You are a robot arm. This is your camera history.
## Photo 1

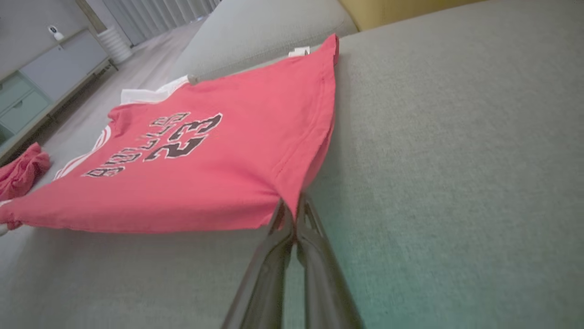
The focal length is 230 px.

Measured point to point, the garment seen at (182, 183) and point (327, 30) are 1.8 feet apart.
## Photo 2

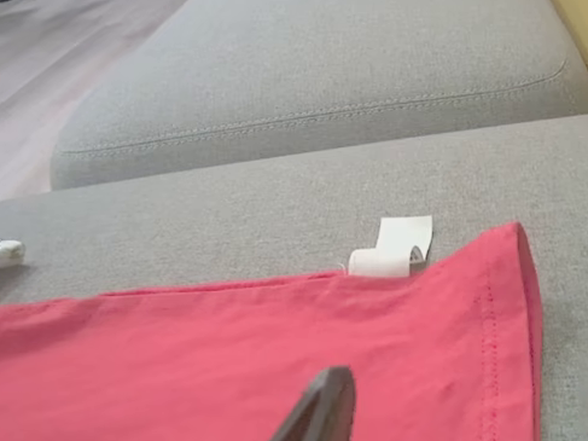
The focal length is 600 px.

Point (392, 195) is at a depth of 1.1 feet.
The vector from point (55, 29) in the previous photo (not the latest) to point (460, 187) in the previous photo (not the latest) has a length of 12.3 feet.
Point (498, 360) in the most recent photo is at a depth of 0.6 feet.
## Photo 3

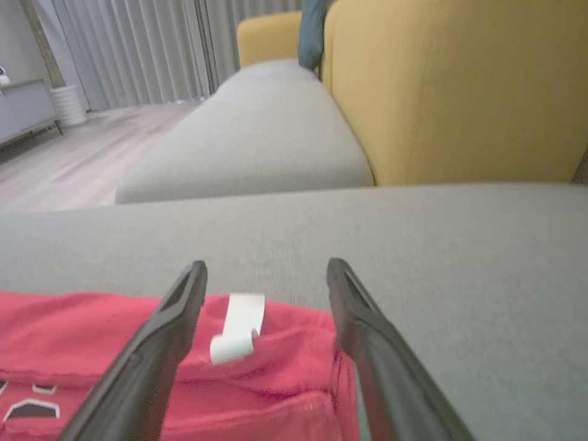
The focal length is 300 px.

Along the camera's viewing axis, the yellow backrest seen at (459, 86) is 1.5 feet out.
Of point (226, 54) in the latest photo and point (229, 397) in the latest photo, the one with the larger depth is point (226, 54) in the latest photo.
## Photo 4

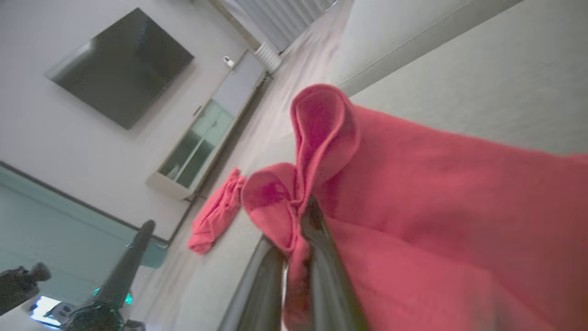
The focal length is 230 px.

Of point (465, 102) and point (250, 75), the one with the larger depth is point (250, 75).
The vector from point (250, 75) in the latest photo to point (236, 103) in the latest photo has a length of 1.7 feet.
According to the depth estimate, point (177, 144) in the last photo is 7.0 feet from the camera.
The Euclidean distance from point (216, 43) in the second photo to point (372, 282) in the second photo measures 1.8 feet.
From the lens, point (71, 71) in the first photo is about 6.7 feet away.
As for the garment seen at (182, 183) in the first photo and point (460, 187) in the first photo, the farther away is the garment seen at (182, 183) in the first photo.
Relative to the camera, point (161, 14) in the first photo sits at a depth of 10.1 feet.
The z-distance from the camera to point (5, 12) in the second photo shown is 12.4 feet.
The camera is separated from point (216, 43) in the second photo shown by 2.4 feet.
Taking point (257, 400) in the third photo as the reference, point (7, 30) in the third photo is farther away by 7.5 feet.
